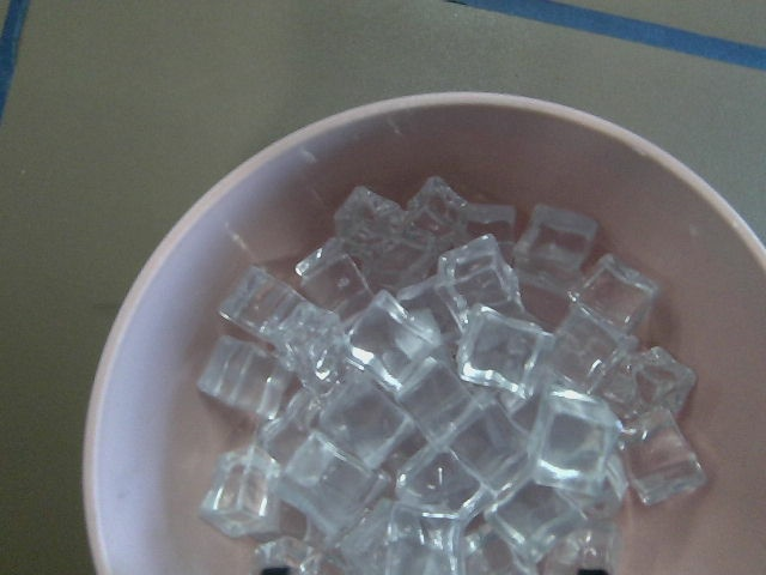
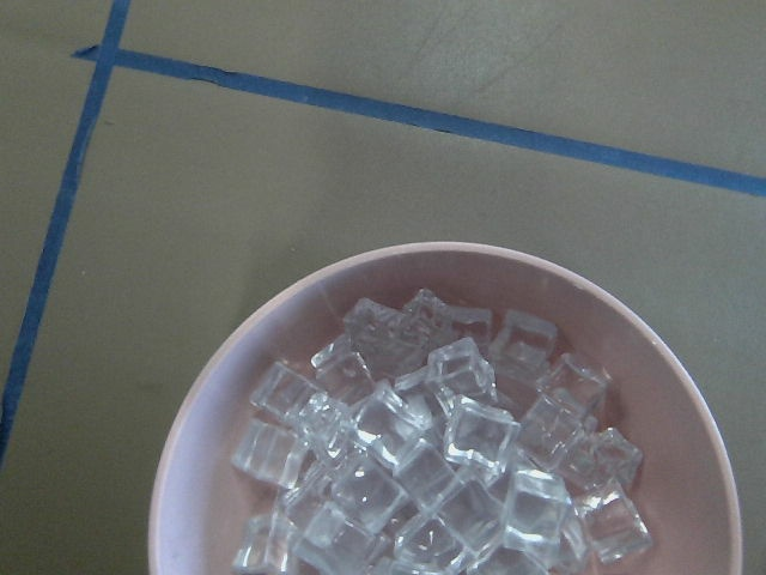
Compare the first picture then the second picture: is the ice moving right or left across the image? left
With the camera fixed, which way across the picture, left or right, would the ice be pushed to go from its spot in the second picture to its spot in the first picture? right
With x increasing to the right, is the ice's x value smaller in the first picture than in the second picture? no
